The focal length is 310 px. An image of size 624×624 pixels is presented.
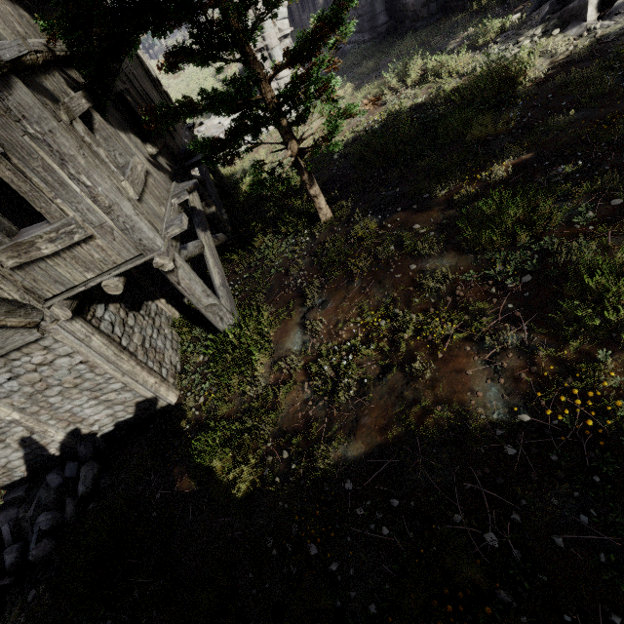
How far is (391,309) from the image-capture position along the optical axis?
5461mm

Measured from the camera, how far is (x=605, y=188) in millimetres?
4766

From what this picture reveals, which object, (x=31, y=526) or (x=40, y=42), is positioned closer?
(x=40, y=42)

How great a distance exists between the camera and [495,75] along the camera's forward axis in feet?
26.0

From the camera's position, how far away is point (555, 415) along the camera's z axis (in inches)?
135

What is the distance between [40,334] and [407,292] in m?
6.40

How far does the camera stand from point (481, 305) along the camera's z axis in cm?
462

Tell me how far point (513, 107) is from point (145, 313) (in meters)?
10.00

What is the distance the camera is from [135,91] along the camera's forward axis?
7793 millimetres

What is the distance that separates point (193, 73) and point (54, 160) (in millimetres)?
27948

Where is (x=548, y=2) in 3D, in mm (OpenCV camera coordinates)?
(6548, -8573, 8641)

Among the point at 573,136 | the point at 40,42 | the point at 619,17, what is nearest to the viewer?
the point at 40,42

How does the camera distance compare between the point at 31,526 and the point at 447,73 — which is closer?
the point at 31,526

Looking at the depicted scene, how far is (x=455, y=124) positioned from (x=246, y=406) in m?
8.11

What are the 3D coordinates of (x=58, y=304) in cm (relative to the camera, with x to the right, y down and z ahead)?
(-426, -12, 526)

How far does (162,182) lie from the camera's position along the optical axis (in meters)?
6.72

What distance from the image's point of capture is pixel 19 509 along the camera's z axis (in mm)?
7129

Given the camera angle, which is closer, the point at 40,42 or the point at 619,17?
the point at 40,42

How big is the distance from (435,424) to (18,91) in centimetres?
644

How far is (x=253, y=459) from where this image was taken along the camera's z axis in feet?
16.6

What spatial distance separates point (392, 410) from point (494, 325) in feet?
6.19

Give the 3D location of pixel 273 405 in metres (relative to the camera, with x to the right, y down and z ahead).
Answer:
(-0.70, 1.70, 5.70)

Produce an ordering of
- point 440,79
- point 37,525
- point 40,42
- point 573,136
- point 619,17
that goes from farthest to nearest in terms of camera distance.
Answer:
point 440,79
point 619,17
point 37,525
point 573,136
point 40,42
